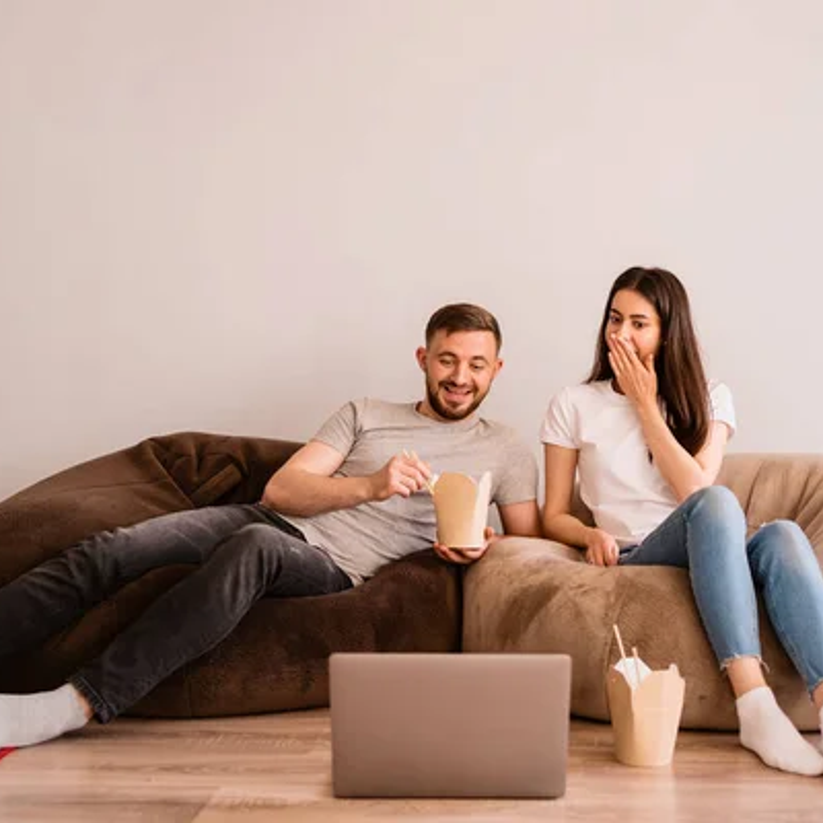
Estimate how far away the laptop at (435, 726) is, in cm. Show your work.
Opposite edges: (330, 726), (570, 726)
Real size ≈ 35.4 cm
Apparent size = 570 − 330 = 240 px
Focal length ≈ 1370 px
Distance from the camera = focal length × real size ÷ apparent size = 1370 × 35.4 ÷ 240 = 202.1 cm
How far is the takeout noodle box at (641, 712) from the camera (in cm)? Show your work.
Opposite edges: (642, 661), (642, 768)
Real size ≈ 17.6 cm
Apparent size = 768 − 661 = 107 px
Distance from the camera = focal length × real size ÷ apparent size = 1370 × 17.6 ÷ 107 = 225.3 cm
